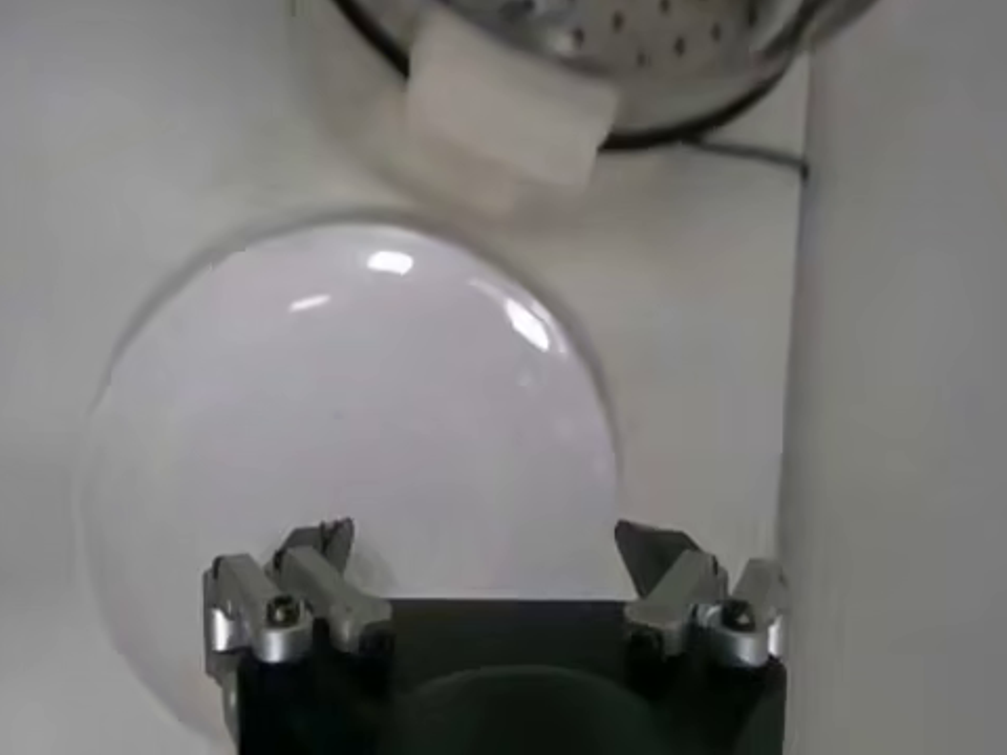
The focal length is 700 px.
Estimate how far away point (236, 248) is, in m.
0.43
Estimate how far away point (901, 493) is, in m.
0.42
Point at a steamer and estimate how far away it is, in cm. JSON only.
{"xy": [678, 36], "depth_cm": 35.2}
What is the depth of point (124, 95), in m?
0.43
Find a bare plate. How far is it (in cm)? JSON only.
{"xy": [340, 445], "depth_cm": 43.0}
